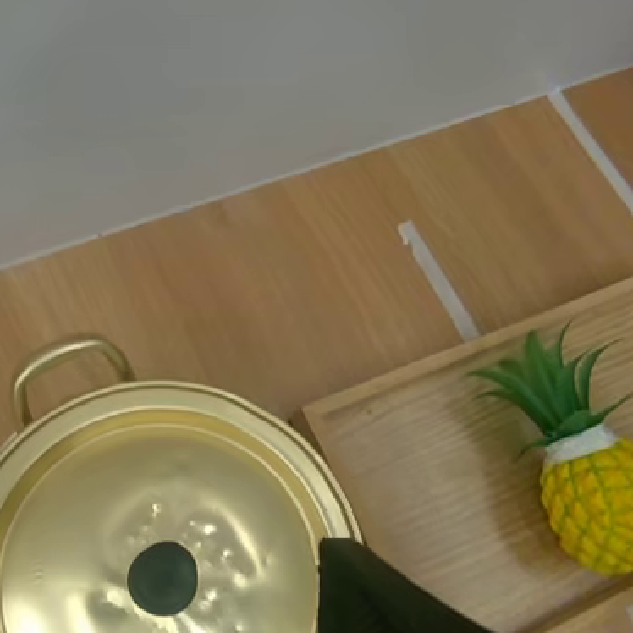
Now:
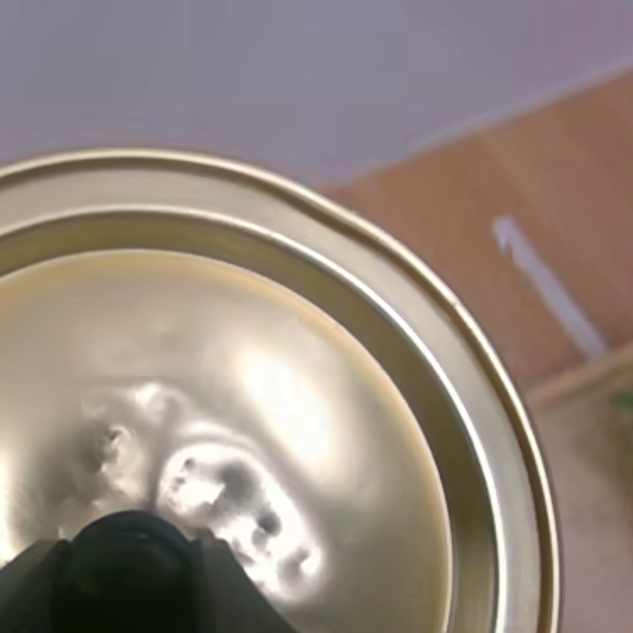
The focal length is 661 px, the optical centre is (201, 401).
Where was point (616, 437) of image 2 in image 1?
[479, 403]
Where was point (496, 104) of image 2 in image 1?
[408, 125]
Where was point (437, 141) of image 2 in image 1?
[357, 152]
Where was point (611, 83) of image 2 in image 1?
[501, 116]
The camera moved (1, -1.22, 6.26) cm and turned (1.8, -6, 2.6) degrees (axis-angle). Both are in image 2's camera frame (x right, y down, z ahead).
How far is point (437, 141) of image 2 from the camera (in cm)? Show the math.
In image 1: (357, 152)
Lens distortion: small
Without the rotation = (357, 152) rotated by (-1.8, 6, -2.6) degrees = (419, 160)
Parallax in y = 160 - 141 = 19 px
Pixels from centre = 160 - 401 = -241 px
Depth = (focal length × move down - pixels from centre × move ahead) / parallax = (661 × (-1.22) - (-241) × 6.26) / 19 = (-806.42 - (-1508.66)) / 19 = 702.24 / 19 = 37.0 cm
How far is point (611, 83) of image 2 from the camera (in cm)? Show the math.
In image 1: (501, 116)
Lens distortion: too large to triangulate
Depth ≈ 38.7 cm
